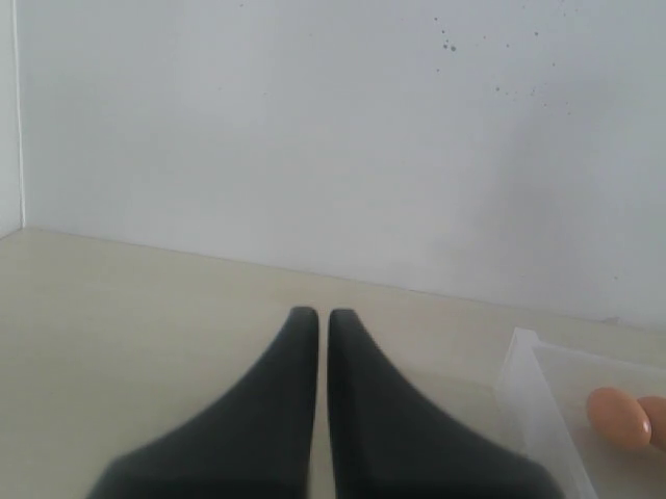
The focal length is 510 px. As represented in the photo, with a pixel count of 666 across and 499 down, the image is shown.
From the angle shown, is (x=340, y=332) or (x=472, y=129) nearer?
(x=340, y=332)

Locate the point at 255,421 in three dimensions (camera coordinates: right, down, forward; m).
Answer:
(-0.010, 0.026, 0.069)

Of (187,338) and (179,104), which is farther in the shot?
(179,104)

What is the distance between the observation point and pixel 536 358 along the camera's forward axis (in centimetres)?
44.8

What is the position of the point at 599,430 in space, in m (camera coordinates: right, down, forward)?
(0.225, 0.171, 0.433)

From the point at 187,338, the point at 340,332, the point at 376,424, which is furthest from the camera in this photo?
the point at 187,338

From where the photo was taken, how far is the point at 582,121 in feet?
1.96

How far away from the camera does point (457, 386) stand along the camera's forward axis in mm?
508

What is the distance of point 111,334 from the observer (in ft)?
1.70

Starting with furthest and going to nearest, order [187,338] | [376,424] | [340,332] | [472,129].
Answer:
[472,129] → [187,338] → [340,332] → [376,424]

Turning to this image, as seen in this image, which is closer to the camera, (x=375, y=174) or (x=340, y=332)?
(x=340, y=332)

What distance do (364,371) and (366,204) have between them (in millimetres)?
588

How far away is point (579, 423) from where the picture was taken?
1.494 feet

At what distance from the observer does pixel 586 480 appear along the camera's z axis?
1.113 feet

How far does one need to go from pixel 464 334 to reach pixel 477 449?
57.5 centimetres

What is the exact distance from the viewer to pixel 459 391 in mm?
501

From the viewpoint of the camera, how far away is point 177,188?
0.69m

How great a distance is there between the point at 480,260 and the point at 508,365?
8.49 inches

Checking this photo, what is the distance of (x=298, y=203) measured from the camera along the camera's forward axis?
68.2 cm

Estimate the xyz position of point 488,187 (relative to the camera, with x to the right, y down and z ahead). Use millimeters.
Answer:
(198, -49, 647)

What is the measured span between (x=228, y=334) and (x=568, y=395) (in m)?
0.33

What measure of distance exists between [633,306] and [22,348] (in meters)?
0.72

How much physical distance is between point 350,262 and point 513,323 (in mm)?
225
